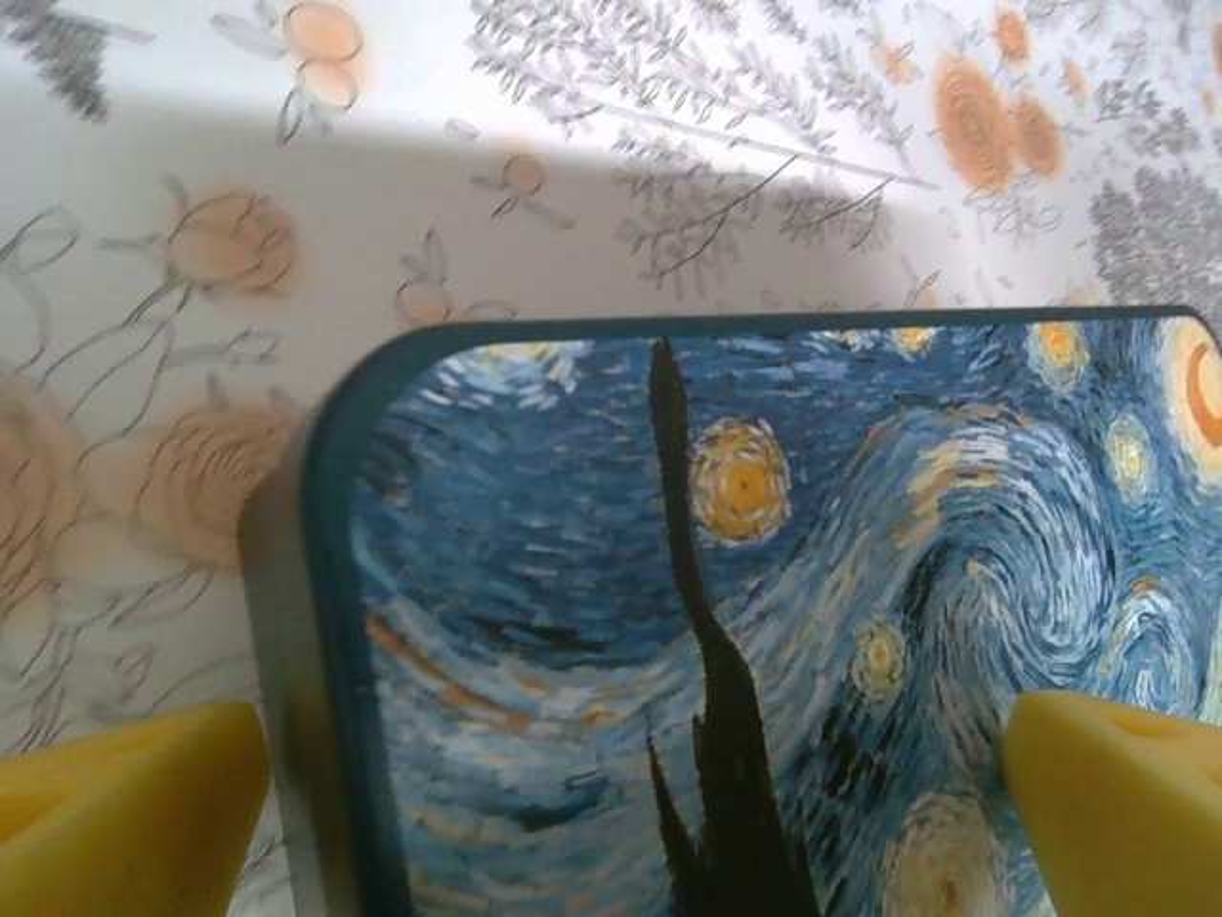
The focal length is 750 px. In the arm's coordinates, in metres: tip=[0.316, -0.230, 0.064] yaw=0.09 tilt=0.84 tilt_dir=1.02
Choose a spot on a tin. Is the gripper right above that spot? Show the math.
Tin: pixel (764, 612)
Spot straight below the gripper: (631, 731)
Error right in the image ≈ -0.002 m
Error up in the image ≈ 0.015 m
Image right, in the arm's axes = (cos(yaw), sin(yaw)) = (cos(0.09), sin(0.09)) = (0.996, 0.090)
Image up, in the arm's axes = (-sin(yaw), cos(yaw)) = (-0.090, 0.996)
Move = error right * image right + error up * image up = -0.002 * (0.996, 0.090) + 0.015 * (-0.090, 0.996) = (-0.003, 0.015) m
Goal = tip + move = (0.316, -0.230) + (-0.003, 0.015) = (0.313, -0.215) m
Distance to move = sqrt((-0.003)^2 + 0.015^2) = 0.015 m
Lined up (within 0.02 m)? 0.015 < 0.02, so yes
